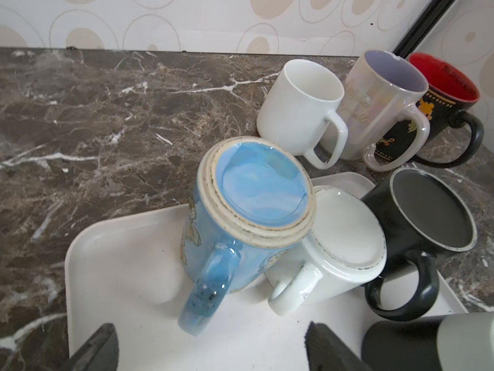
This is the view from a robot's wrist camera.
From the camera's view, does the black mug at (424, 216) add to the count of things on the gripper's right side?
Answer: yes
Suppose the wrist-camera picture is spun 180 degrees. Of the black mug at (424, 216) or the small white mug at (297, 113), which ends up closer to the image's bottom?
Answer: the small white mug
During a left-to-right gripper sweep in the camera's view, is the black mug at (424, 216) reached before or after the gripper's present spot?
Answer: after
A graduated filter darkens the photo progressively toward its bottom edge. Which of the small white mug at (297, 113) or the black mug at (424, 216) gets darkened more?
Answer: the black mug
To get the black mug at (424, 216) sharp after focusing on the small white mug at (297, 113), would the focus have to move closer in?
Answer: yes
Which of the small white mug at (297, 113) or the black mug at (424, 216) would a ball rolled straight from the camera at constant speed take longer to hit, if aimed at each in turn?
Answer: the small white mug
